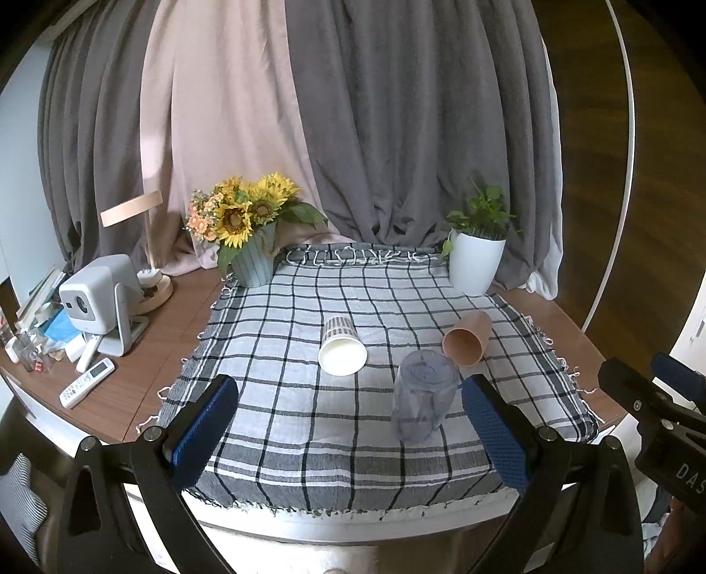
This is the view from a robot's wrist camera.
Q1. Does the checked cloth at [309, 439] or the tan cup at [464, 343] sit farther from the camera?
A1. Farther: the tan cup

Q2. Quick check: width of the paper cup at [342, 353]? Roughly is fine.
A2. That'd be about 3 in.

